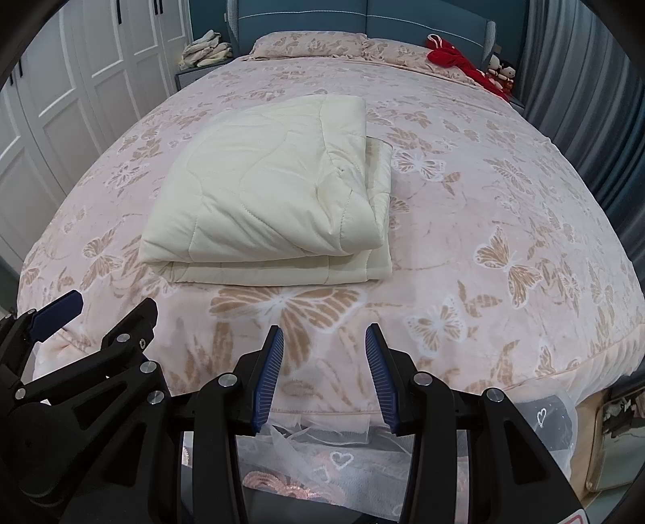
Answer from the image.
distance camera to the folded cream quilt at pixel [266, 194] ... 7.3 in
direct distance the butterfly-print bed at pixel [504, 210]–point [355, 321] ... 13.9 in
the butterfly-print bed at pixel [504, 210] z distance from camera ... 14.0 in
